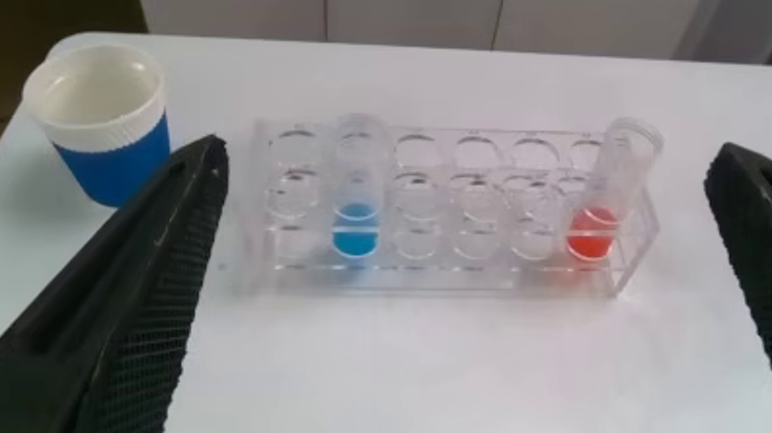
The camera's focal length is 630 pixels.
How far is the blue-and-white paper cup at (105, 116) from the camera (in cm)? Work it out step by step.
Actual size ≈ 7.2 cm
Edges: (58, 150), (162, 77)
Size in the image = √((162 - 58)² + (150 - 77)²) = 127 px
Depth = focal length × actual size / size in the image = 630 × 7.2 / 127 = 35.7 cm
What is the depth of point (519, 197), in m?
0.373
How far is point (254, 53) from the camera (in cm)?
53.7
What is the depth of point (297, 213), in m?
0.353
